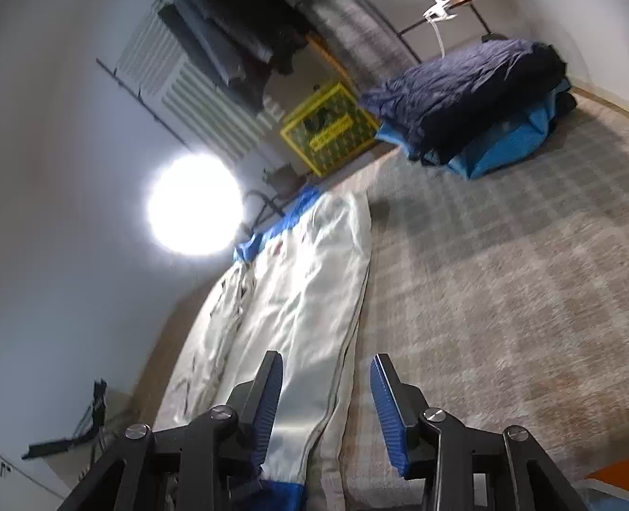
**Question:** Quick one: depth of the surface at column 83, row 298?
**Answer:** 203.3 cm

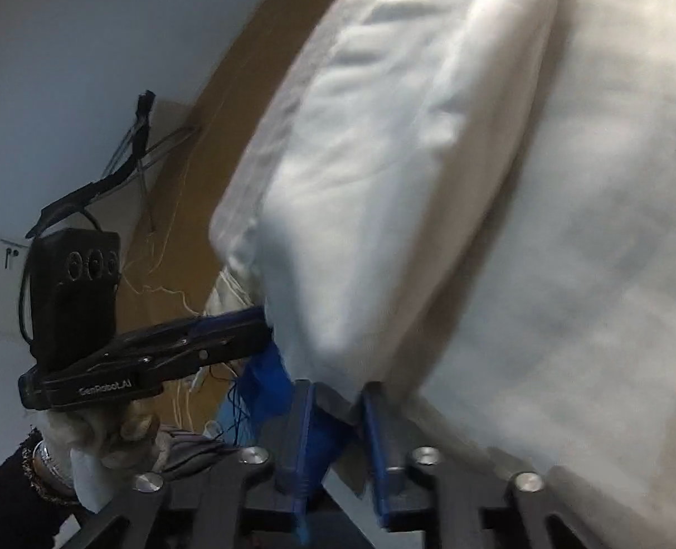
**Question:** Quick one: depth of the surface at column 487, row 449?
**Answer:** 9.4 cm

